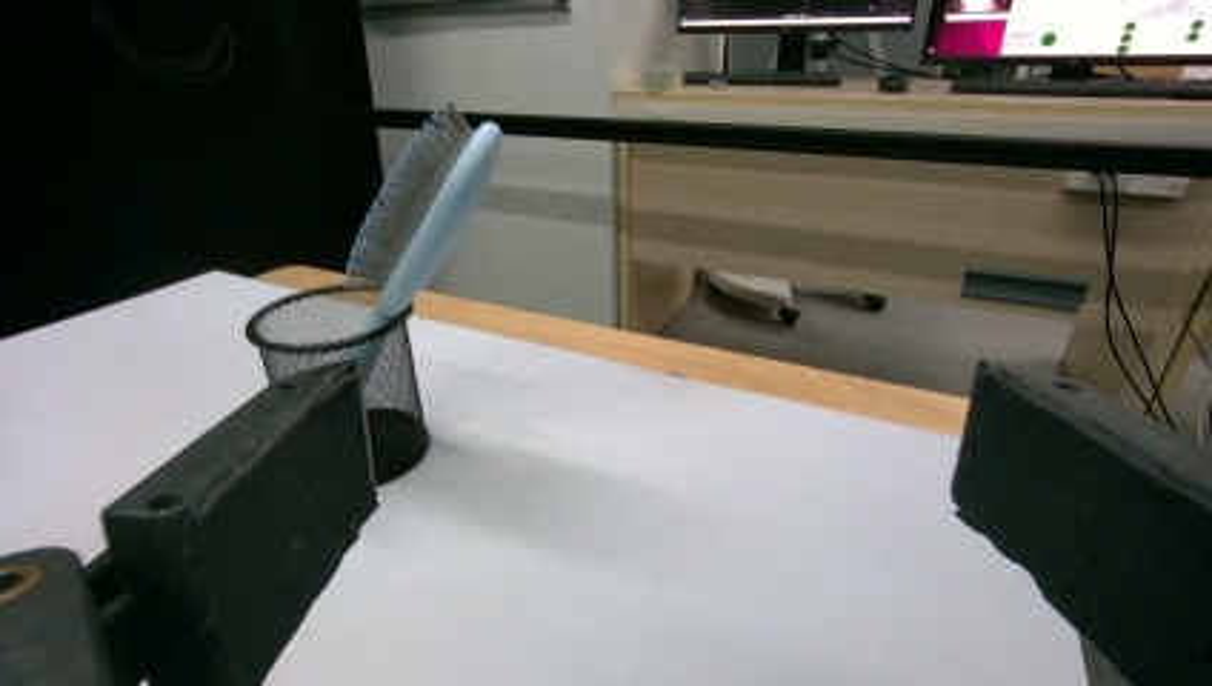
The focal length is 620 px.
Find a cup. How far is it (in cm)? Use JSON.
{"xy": [318, 310], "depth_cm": 38.2}
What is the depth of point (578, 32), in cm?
141.8
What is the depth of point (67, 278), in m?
1.257
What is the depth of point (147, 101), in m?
1.327
